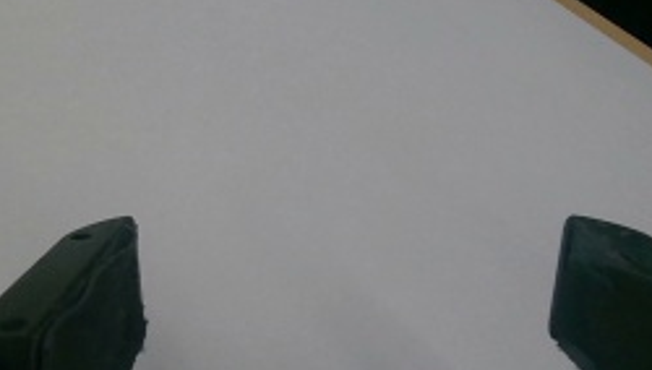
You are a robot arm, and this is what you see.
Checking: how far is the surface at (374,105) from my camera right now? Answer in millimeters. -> 259 mm
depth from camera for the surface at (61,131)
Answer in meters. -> 0.187 m
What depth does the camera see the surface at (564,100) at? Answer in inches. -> 12.8 in
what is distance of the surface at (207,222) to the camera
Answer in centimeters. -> 18.1 cm
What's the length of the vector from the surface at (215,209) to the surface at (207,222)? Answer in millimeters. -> 6 mm
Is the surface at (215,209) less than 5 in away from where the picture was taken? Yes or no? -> No
